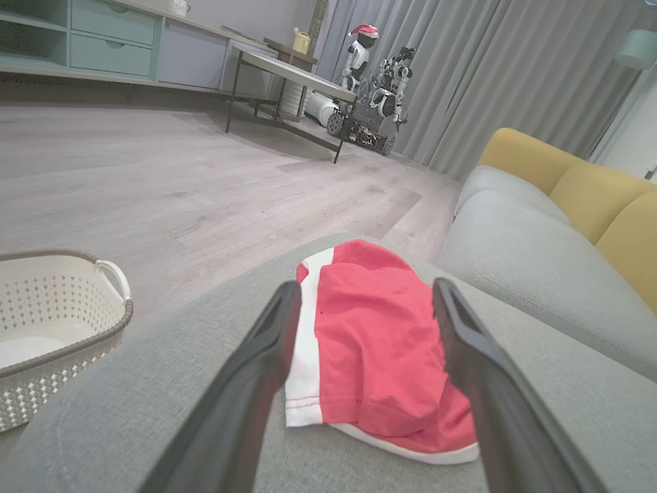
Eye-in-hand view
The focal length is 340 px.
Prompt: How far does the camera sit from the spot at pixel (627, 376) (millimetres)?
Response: 394

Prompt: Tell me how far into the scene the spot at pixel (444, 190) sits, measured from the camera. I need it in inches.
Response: 113.1

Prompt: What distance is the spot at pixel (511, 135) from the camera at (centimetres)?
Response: 261.4

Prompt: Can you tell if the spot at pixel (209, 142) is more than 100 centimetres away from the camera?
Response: Yep.

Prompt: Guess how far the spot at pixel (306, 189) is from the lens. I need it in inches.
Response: 67.2

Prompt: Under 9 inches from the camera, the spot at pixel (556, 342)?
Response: Nope.

